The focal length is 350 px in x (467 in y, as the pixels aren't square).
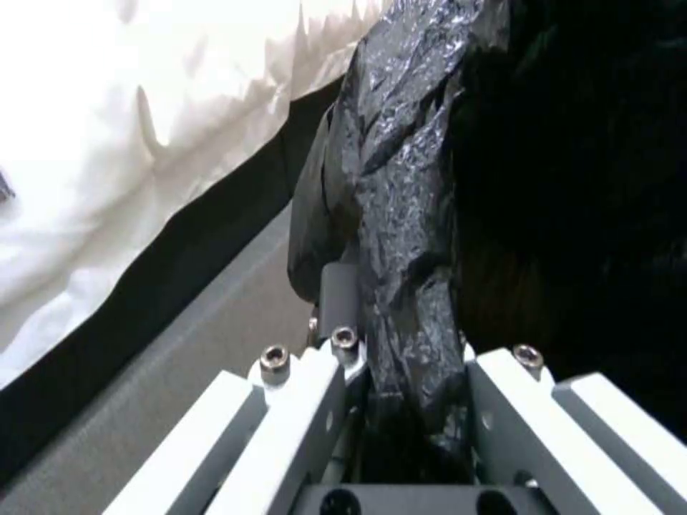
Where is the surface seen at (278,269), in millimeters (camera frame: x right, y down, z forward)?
(-92, 13, 508)

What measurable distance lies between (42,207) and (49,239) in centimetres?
1.5

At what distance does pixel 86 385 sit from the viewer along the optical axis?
305mm

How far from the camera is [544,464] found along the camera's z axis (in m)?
0.064

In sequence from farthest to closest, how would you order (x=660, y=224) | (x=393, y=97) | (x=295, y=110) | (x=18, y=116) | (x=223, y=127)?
(x=295, y=110) > (x=223, y=127) > (x=18, y=116) > (x=660, y=224) > (x=393, y=97)

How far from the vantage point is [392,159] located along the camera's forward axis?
9.7 centimetres

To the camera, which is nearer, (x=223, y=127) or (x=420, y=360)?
(x=420, y=360)

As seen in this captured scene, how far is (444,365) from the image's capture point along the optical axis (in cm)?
8.3

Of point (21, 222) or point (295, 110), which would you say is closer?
point (21, 222)

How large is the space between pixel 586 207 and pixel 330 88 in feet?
1.693

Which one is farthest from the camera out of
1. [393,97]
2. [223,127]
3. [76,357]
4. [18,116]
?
[223,127]

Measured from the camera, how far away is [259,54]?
0.373 meters

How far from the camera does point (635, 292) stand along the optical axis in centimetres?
17.5

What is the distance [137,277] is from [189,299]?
0.235ft

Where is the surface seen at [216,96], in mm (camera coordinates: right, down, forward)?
(-120, -115, 334)

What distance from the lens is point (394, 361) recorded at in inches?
3.41

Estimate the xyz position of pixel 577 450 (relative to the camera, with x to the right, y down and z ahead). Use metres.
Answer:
(0.042, 0.026, 0.062)

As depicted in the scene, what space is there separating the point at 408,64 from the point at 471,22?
0.062 ft

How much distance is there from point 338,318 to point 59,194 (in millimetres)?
216

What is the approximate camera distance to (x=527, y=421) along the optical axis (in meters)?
0.068

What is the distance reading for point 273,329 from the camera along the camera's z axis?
1.697 ft

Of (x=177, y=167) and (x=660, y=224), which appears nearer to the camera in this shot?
(x=660, y=224)

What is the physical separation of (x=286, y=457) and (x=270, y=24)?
39.1 centimetres
